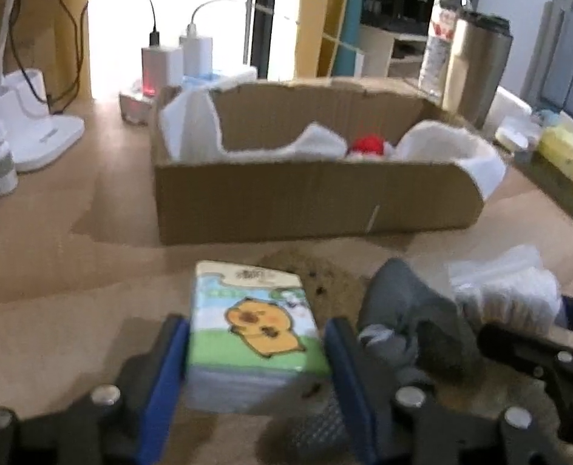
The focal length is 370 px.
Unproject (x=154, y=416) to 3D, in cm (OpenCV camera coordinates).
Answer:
(-3.0, 4.3, 7.4)

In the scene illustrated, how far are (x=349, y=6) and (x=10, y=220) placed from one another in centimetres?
117.0

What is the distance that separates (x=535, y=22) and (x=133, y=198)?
2324 mm

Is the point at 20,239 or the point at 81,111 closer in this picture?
the point at 20,239

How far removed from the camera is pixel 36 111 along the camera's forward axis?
30.7 cm

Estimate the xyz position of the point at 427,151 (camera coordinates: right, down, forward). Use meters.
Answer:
(0.119, -0.068, 0.292)

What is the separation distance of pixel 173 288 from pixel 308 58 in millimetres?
1015

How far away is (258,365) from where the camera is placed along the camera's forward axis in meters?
0.102

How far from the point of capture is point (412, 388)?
8.1 centimetres

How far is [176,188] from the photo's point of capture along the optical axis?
0.205m

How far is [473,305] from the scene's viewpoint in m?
0.160

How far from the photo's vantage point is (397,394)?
7.9 centimetres

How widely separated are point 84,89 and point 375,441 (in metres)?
0.552

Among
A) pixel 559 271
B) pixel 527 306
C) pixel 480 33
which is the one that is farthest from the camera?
pixel 480 33

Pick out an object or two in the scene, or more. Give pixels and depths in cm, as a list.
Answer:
- tissue pack [255,336]: 11.5 cm
- brown plush [334,282]: 18.5 cm
- grey glove [416,327]: 18.1 cm

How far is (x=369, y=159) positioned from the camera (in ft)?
0.715

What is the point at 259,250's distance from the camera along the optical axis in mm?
249

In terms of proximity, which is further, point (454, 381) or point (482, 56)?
point (482, 56)
